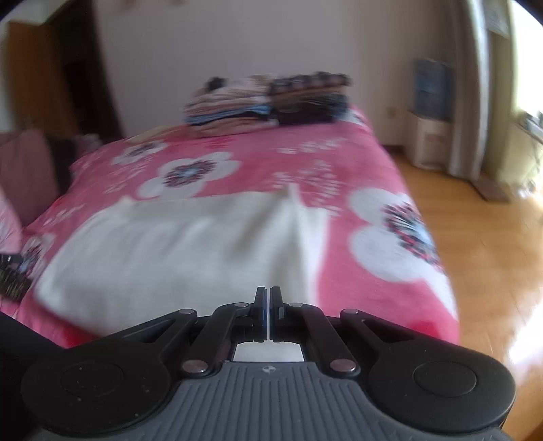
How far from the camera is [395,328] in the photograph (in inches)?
2.83

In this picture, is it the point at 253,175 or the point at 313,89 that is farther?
the point at 313,89

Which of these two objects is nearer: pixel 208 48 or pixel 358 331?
pixel 358 331

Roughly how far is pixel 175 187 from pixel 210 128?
1.140ft

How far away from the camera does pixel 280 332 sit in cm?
9.5

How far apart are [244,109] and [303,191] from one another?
459 mm

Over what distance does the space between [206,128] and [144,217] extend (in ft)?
1.586

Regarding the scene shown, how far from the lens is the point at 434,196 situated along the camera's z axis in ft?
4.040

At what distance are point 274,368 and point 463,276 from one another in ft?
3.631

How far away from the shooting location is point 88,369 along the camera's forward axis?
1.79 inches

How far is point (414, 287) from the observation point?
0.837 ft

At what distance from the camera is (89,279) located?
0.293 m

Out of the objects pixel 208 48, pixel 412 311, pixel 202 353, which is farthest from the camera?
pixel 208 48

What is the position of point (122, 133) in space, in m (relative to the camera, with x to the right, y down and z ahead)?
(-1.324, -0.899, 1.867)

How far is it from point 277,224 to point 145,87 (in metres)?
1.994

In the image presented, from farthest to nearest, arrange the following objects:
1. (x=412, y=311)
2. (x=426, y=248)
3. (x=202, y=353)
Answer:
(x=426, y=248)
(x=412, y=311)
(x=202, y=353)

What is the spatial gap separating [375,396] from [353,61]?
5.996ft

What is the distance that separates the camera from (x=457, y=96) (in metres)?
1.049

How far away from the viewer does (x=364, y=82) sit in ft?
4.647

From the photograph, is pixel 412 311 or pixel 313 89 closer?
pixel 412 311

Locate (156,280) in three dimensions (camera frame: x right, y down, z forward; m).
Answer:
(-0.133, 0.055, 0.276)

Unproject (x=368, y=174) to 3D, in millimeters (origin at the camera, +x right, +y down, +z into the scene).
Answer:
(188, -113, 450)

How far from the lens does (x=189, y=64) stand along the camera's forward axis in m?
1.468
